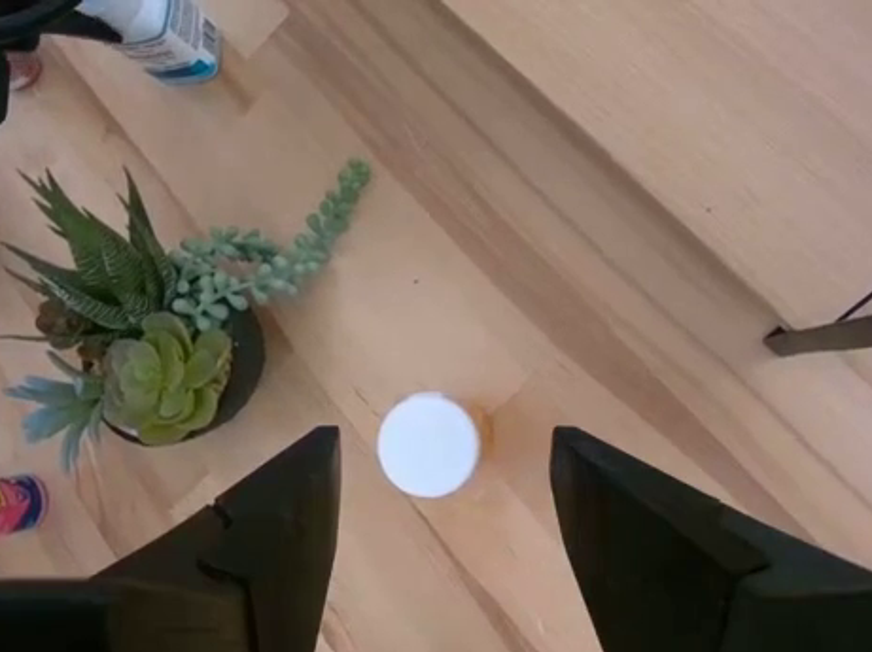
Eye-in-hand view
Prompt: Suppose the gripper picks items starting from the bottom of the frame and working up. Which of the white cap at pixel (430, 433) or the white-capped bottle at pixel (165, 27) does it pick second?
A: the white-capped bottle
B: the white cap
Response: A: the white-capped bottle

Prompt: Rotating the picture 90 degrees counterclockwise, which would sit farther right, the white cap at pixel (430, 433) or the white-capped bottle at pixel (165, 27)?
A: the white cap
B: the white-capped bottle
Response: A: the white cap

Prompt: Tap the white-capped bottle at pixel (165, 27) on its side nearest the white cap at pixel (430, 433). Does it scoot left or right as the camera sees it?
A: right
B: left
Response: B: left

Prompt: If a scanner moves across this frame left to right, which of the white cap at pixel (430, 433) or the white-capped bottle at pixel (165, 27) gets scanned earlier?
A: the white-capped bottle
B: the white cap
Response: A: the white-capped bottle

